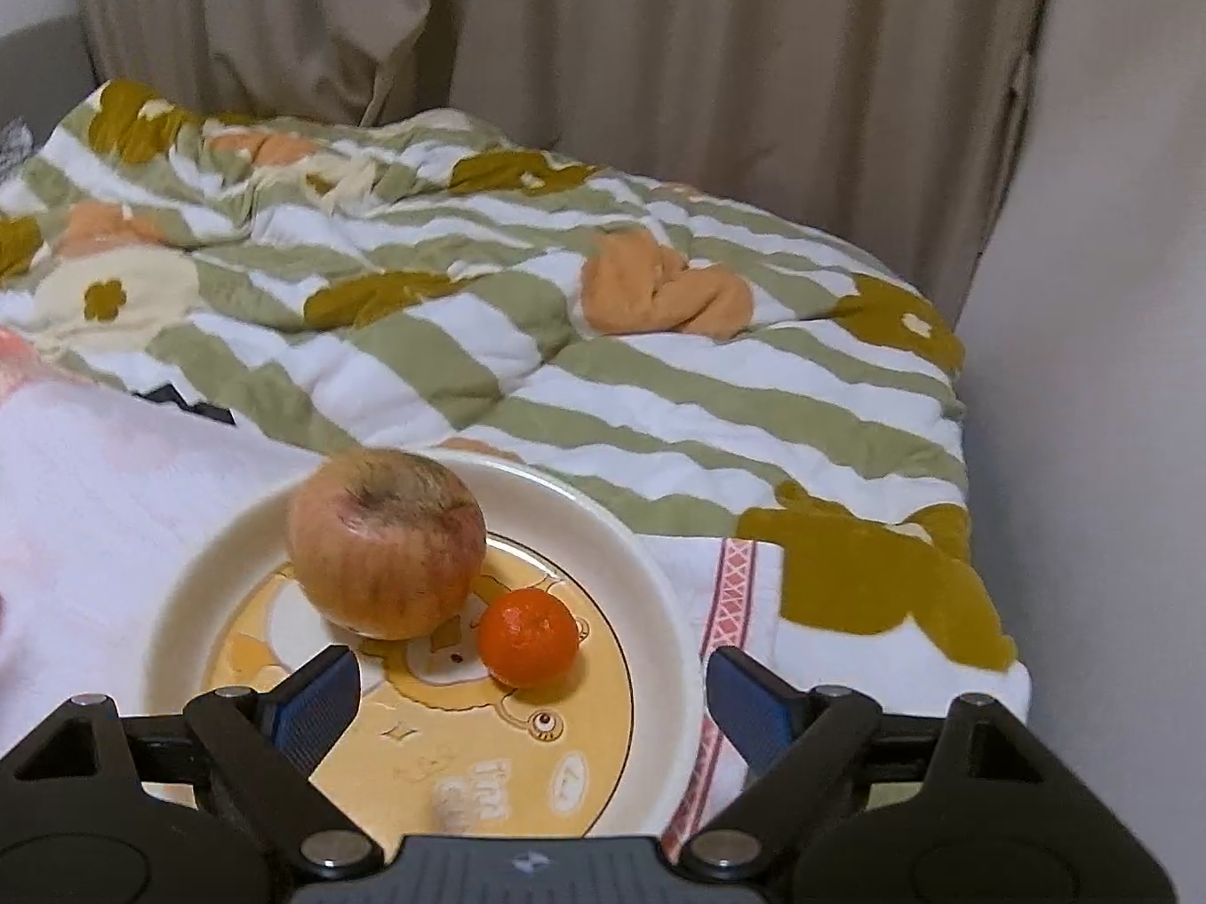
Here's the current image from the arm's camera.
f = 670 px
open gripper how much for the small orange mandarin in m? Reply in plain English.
Maybe 0.039 m.

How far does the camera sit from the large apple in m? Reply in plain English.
Somewhere near 0.212 m.

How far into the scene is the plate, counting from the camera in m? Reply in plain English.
It's roughly 0.239 m from the lens.

